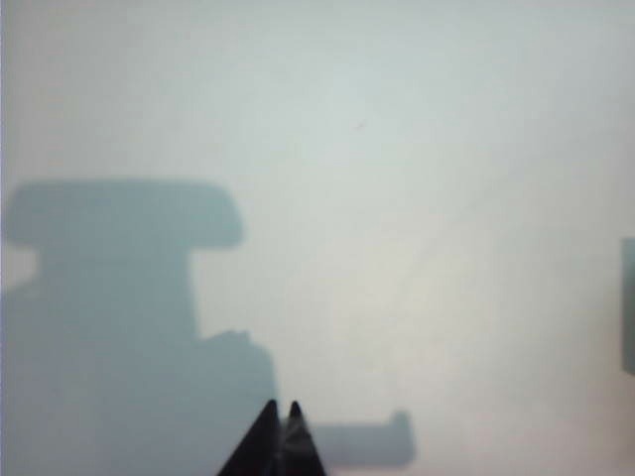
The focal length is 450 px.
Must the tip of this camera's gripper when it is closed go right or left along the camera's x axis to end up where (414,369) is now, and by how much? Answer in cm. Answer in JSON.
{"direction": "right", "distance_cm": 4.4}

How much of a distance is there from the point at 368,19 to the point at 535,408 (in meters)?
0.171

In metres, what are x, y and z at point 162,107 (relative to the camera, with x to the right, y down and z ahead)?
(-0.066, -0.053, 0.181)

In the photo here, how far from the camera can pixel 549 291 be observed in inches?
7.16

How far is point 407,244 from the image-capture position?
0.594 ft

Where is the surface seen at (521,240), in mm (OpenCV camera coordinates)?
(79, 1, 183)

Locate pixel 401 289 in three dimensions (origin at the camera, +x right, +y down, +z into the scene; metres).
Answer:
(0.030, 0.020, 0.179)

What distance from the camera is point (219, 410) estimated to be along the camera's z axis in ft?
0.565

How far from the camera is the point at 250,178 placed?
0.591ft

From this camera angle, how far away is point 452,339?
0.585ft

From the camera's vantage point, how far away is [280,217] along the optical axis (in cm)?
18.0

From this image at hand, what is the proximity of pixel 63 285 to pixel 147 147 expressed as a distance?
6.2cm

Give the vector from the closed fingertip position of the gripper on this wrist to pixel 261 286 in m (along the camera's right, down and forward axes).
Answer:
(-0.016, -0.019, 0.082)

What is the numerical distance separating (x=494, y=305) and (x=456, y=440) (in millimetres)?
54

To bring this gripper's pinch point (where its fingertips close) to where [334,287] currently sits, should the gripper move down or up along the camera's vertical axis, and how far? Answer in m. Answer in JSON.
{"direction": "up", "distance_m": 0.019}

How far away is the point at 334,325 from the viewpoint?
17.7 cm

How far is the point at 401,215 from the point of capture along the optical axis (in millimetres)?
182

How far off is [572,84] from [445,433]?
15.2cm

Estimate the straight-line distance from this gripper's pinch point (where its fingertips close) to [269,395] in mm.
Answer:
83

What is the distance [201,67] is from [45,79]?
2.43 inches

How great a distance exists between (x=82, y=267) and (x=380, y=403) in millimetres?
126

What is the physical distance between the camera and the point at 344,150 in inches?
7.21
